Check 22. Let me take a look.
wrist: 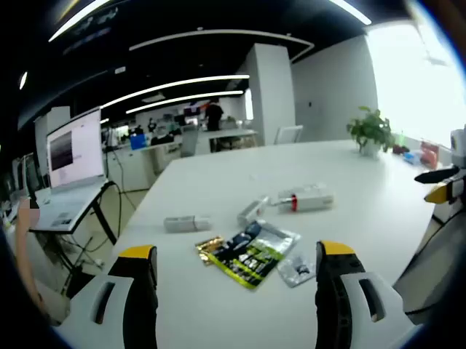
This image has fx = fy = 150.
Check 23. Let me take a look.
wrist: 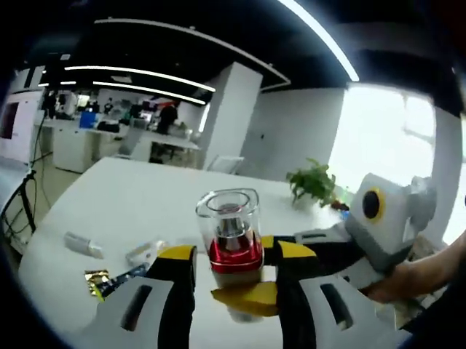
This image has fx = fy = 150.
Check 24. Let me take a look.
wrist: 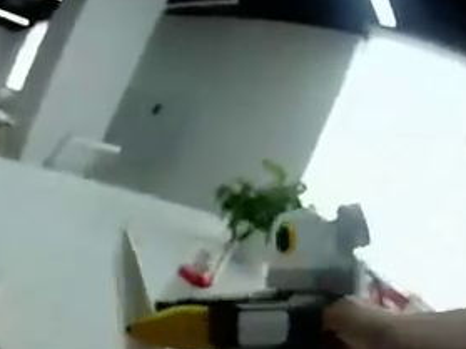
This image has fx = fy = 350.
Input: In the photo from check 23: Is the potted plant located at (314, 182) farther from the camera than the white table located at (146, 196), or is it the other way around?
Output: The potted plant
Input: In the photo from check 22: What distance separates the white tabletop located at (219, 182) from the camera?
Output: 0.63 meters
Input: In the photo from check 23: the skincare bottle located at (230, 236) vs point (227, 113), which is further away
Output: Point (227, 113)
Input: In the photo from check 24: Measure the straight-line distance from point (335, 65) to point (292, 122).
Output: 0.64 meters
